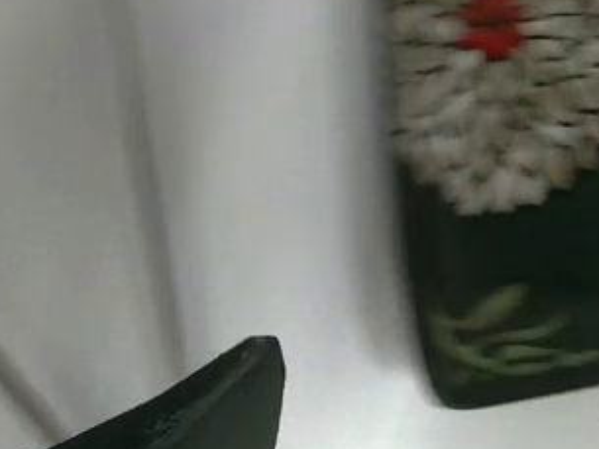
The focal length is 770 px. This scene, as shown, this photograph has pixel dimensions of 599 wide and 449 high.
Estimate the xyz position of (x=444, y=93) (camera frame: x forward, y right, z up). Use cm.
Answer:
(27.4, 5.2, 4.7)

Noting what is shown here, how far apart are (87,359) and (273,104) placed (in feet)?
0.346

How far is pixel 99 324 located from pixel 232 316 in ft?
0.141

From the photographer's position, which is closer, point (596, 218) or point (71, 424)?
point (71, 424)

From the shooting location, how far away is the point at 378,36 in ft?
0.917

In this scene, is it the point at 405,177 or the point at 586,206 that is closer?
the point at 405,177

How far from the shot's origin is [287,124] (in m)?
0.275

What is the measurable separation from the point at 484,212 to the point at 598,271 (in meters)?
0.057

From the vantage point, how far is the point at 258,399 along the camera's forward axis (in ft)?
0.445

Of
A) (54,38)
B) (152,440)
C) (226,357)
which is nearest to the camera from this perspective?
(152,440)

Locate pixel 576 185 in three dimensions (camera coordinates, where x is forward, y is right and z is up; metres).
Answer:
(0.292, 0.109, 0.016)

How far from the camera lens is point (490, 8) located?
278mm

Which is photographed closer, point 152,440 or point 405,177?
point 152,440

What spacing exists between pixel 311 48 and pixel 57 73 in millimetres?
82

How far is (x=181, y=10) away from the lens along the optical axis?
266 millimetres

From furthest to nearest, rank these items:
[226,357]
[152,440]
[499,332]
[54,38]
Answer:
[499,332] → [54,38] → [226,357] → [152,440]

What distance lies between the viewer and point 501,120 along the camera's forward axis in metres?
0.283

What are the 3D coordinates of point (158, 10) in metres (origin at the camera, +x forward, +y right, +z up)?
(0.264, -0.045, 0.070)

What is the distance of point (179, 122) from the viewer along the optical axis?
0.877 feet

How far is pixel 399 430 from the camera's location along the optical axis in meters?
0.289

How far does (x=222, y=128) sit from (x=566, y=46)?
13.4cm

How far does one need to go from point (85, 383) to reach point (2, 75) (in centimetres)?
10.1

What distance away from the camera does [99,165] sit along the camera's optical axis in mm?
263
